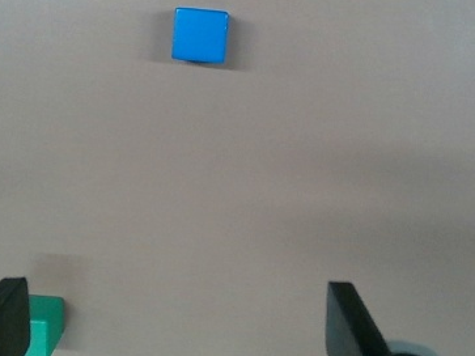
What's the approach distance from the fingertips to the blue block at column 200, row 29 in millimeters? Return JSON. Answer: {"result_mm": 332}
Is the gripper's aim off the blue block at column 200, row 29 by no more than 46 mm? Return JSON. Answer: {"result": false}
